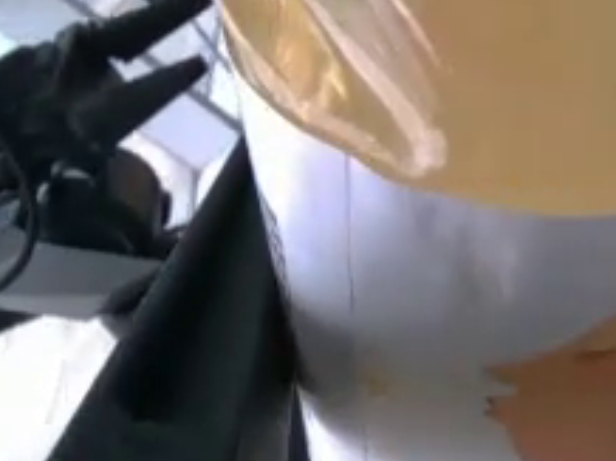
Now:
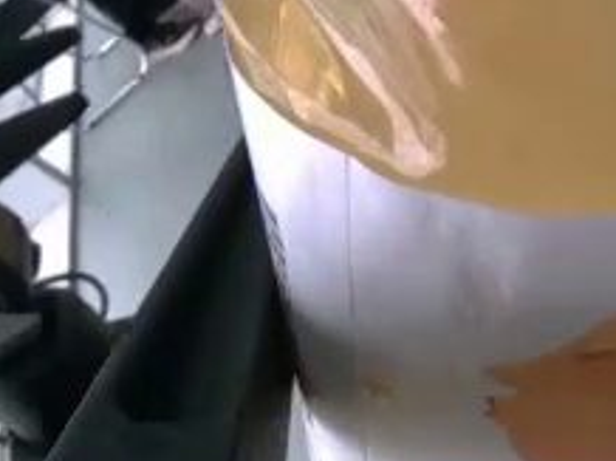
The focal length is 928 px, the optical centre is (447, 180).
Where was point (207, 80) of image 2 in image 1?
hidden
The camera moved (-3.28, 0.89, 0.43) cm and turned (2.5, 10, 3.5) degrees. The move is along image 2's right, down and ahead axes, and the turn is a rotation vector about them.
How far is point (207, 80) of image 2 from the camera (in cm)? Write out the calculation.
In image 1: hidden, so can't triangulate
Estimated depth ≈ 274.0 cm
